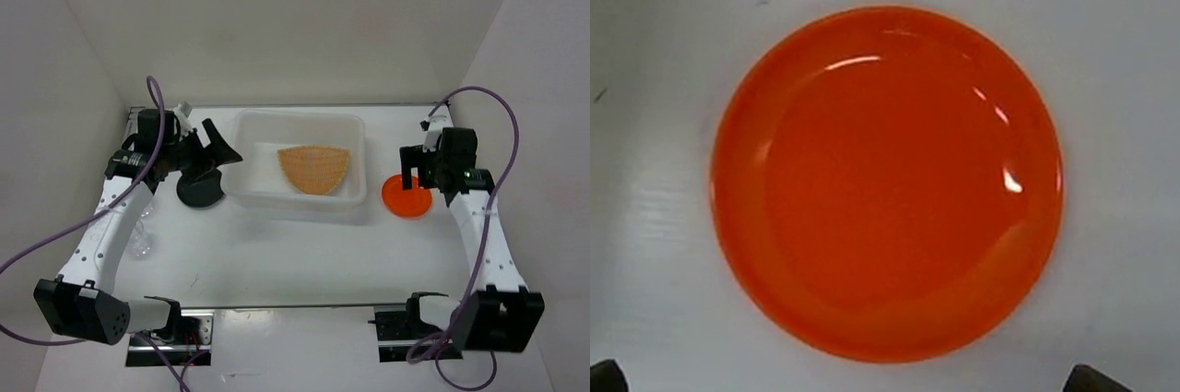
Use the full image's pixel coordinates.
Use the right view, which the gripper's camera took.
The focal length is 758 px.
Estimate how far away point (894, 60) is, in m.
0.33
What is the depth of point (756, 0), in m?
0.33
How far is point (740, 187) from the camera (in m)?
0.33
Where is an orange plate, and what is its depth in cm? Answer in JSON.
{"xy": [886, 183], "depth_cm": 33.5}
